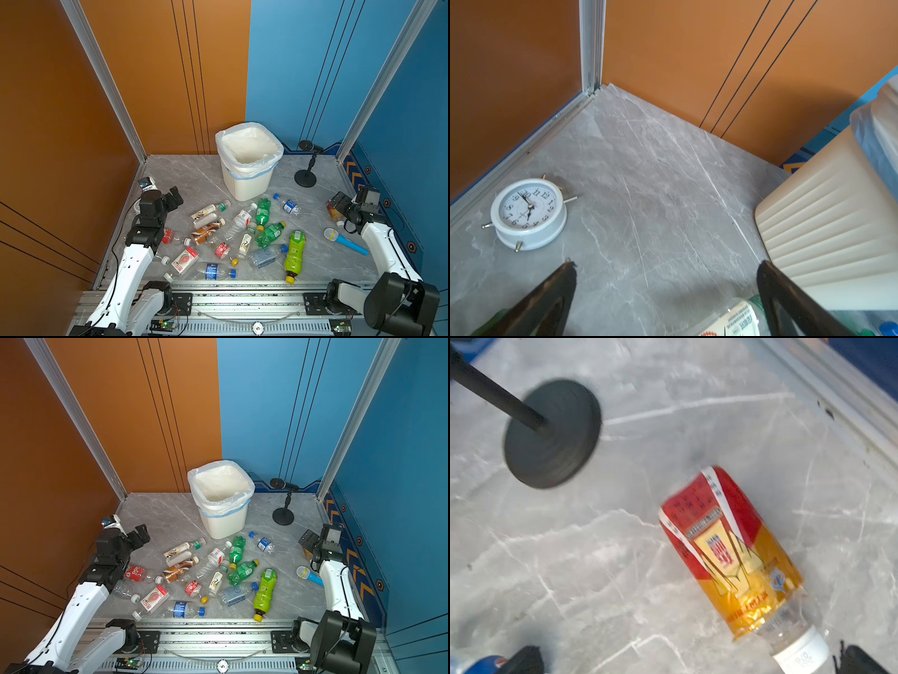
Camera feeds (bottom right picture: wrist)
Is the red-and-yellow bottle at (x=729, y=554) sitting left or right of the fingertips?
Options: left | right
=> right
If we only count the gripper's forward direction, how far is the red-and-yellow bottle at (x=729, y=554) from the fingertips?
Options: 657 millimeters | 165 millimeters | 83 millimeters | 329 millimeters
=> 83 millimeters
